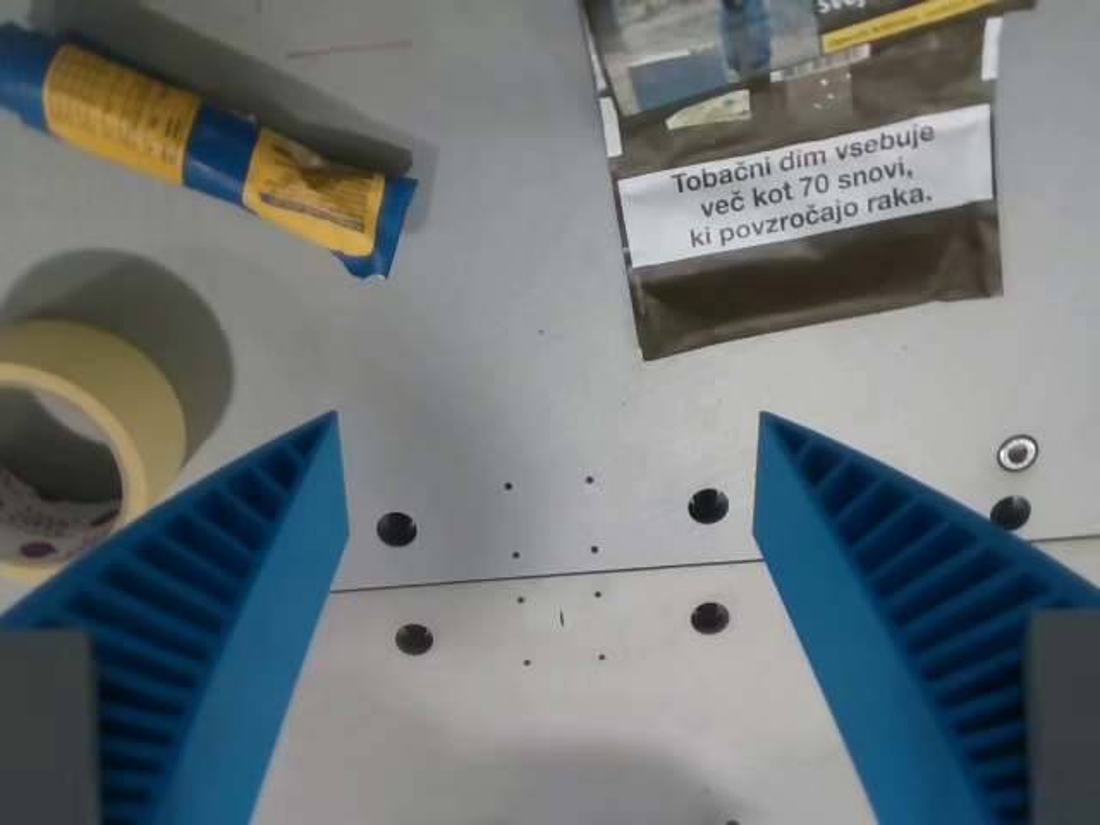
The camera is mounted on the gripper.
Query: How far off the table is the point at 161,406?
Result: 16 millimeters
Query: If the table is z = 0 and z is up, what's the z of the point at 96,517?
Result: 17 millimeters
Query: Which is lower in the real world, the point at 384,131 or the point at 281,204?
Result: the point at 384,131
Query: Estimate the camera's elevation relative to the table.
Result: 406 millimeters
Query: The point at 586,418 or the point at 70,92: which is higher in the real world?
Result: the point at 70,92
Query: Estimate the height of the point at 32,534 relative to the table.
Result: 35 millimeters
